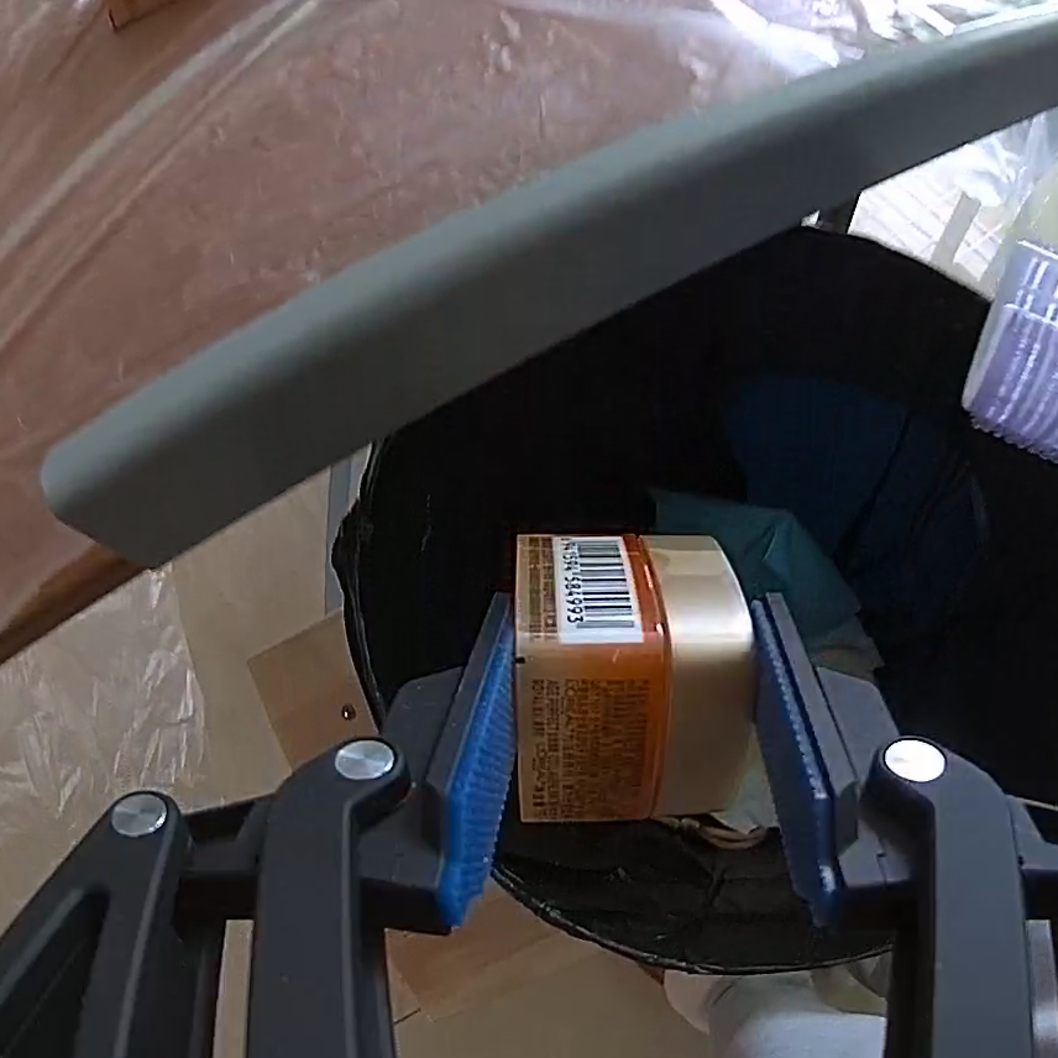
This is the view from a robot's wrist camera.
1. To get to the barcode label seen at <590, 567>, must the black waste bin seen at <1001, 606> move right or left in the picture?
left
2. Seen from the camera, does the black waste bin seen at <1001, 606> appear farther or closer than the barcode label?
farther
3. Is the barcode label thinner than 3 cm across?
yes
